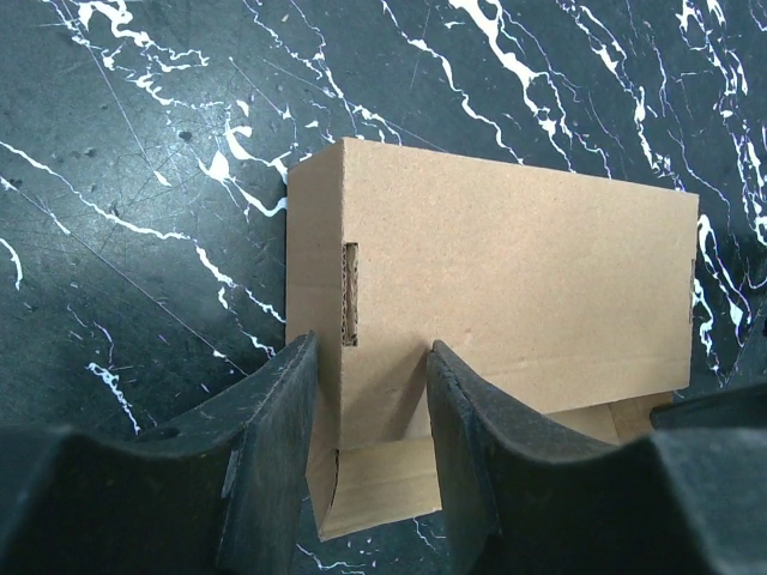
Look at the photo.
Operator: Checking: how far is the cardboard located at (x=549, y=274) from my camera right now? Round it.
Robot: About 0.17 m from the camera.
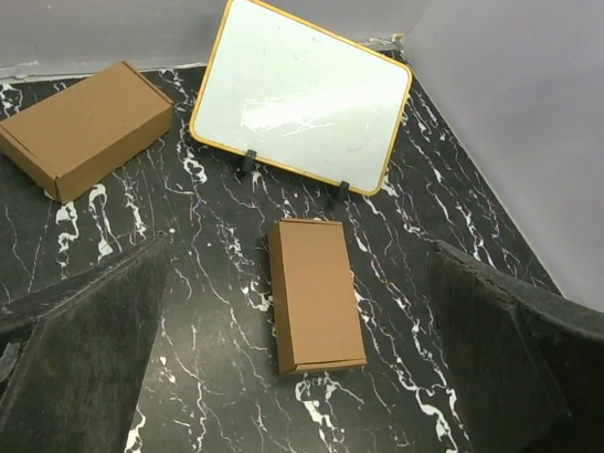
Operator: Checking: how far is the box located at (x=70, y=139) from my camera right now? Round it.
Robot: About 0.49 m from the camera.
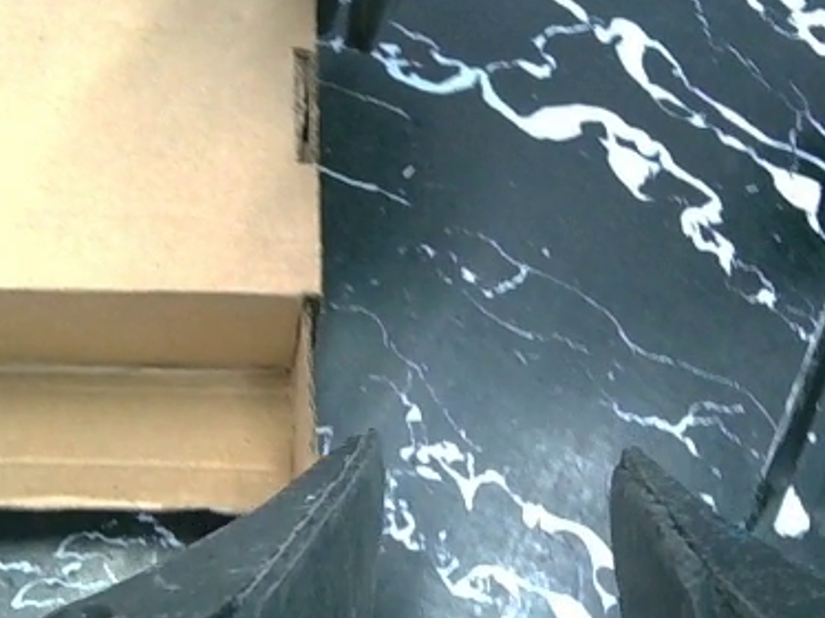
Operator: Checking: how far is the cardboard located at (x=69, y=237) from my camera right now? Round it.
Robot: About 0.17 m from the camera.
